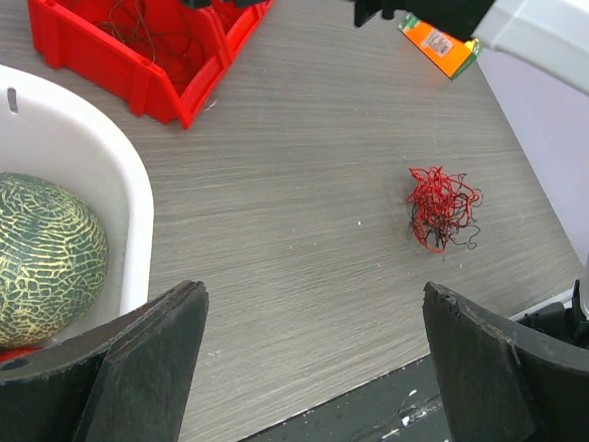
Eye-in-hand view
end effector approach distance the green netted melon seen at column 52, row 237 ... 7.9 cm.
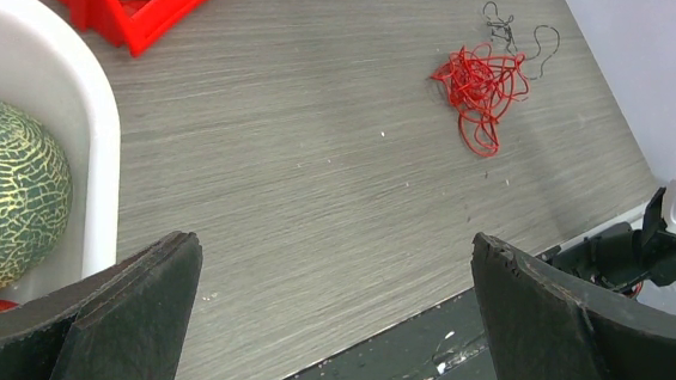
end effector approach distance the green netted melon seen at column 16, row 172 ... 8.0 cm.
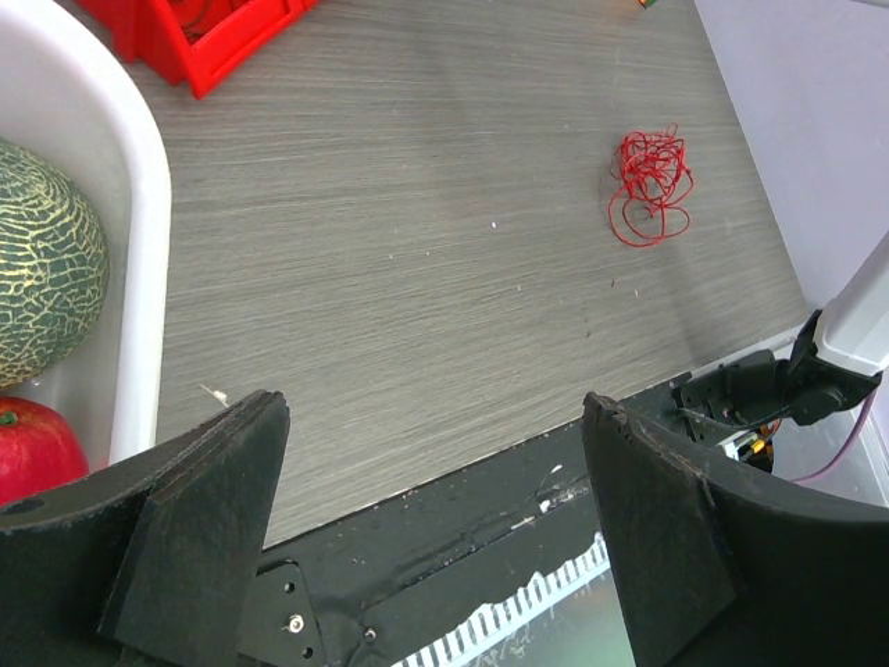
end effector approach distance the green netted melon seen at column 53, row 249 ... 9.1 cm.
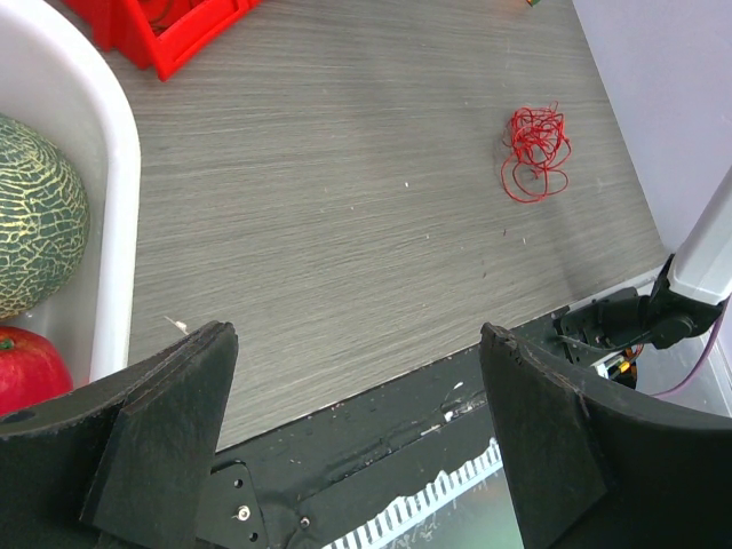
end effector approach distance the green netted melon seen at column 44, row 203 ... 9.2 cm.
